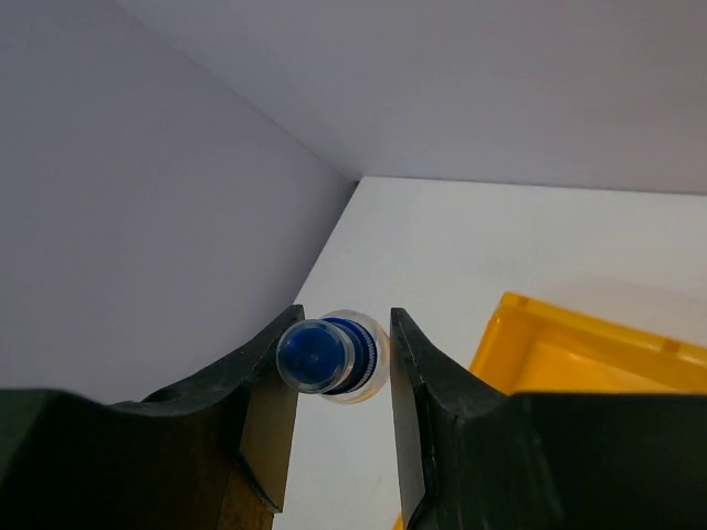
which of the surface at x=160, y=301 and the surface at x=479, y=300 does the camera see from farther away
the surface at x=160, y=301
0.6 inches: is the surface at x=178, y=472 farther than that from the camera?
yes
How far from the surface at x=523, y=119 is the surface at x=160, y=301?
20.4 inches
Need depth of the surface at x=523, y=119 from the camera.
13.2 inches
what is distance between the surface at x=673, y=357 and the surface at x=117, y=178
23.6 inches
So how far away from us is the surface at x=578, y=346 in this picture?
11.4 inches
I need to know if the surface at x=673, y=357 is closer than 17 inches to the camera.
yes
